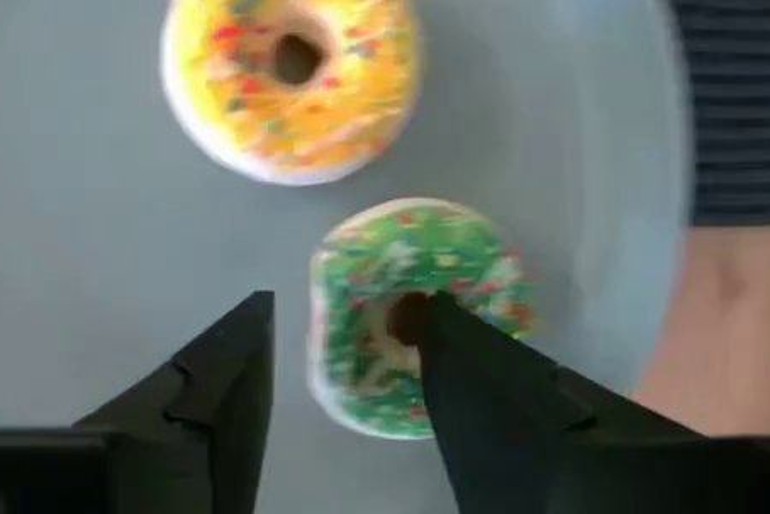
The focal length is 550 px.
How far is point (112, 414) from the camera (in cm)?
6.1
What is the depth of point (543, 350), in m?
0.13
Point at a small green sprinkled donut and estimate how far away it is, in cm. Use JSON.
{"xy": [412, 316], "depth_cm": 10.6}
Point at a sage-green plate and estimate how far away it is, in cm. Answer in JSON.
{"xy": [14, 172], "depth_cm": 12.8}
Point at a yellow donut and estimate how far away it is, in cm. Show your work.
Location: (289, 48)
Opposite edges: (161, 54), (416, 54)
Apparent size = 416 - 161 = 255 px
Real size ≈ 5.0 cm
Depth = focal length · real size / apparent size = 550 · 5.0 / 255 = 10.8 cm
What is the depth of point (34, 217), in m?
0.13
